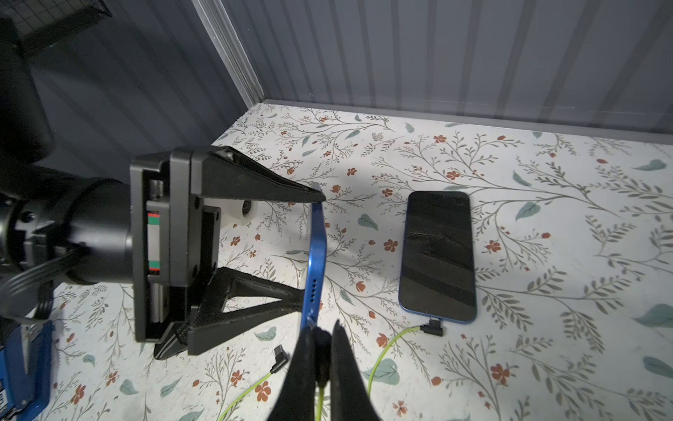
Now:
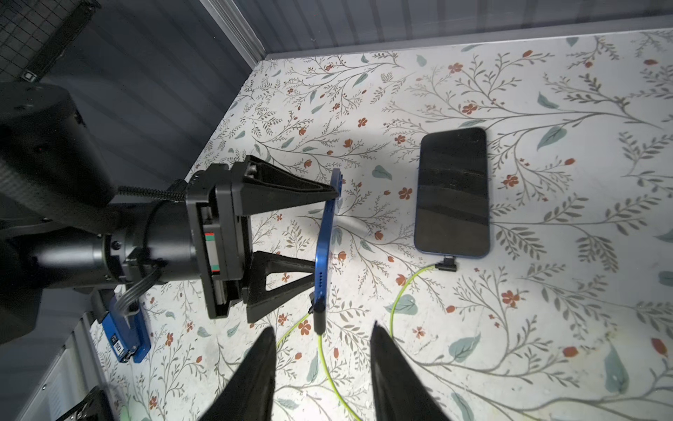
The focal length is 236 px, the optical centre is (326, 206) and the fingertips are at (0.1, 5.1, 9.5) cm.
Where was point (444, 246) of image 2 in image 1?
[430, 306]
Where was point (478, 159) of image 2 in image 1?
[463, 221]
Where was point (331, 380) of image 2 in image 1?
out of view
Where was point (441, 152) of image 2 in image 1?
[428, 210]
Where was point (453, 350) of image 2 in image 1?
out of view
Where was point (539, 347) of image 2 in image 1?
out of view
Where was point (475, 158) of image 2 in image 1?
[460, 220]
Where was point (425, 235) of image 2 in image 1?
[410, 291]
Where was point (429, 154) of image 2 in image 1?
[415, 210]
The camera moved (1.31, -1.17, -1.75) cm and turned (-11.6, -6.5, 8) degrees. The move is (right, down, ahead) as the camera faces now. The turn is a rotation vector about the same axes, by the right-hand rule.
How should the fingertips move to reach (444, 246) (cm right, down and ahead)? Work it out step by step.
Match in image 1: (430, 306)
Lens distortion: small
Without the rotation = (430, 306) rotated by (11.6, 6.5, -8) degrees = (467, 241)
Disparity in x = 467 - 444 = 23 px
Pixels from centre = 467 - 326 = 141 px
Depth = (focal length · move right - pixels from centre · move ahead) / disparity = (236 · 1.31 - 141 · (-1.75)) / 23 = (309.16 - (-246.75)) / 23 = 555.91 / 23 = 24.2 cm
Right of the camera ≈ 12.2 cm
Down from the camera ≈ 3.8 cm
From the fingertips = (right, down, depth) - fingertips = (12.2, 3.8, 24.2) - (0.1, 5.1, 9.5) = (12.1, -1.3, 14.7) cm
Between the fingers? no
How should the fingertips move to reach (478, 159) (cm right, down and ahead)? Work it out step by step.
Match in image 1: (463, 221)
Lens distortion: small
Without the rotation = (463, 221) rotated by (11.6, 6.5, -8) degrees = (502, 149)
Disparity in x = 502 - 478 = 24 px
Pixels from centre = 502 - 326 = 176 px
Depth = (focal length · move right - pixels from centre · move ahead) / disparity = (236 · 1.31 - 176 · (-1.75)) / 24 = (309.16 - (-308)) / 24 = 617.16 / 24 = 25.7 cm
Right of the camera ≈ 16.7 cm
Down from the camera ≈ -4.8 cm
From the fingertips = (right, down, depth) - fingertips = (16.7, -4.8, 25.7) - (0.1, 5.1, 9.5) = (16.6, -9.9, 16.2) cm
Between the fingers? no
